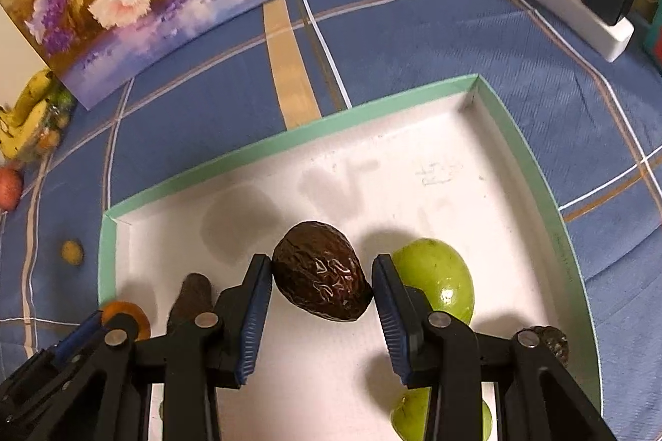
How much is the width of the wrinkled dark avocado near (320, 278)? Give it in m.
0.033
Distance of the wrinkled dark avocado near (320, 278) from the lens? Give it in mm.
107
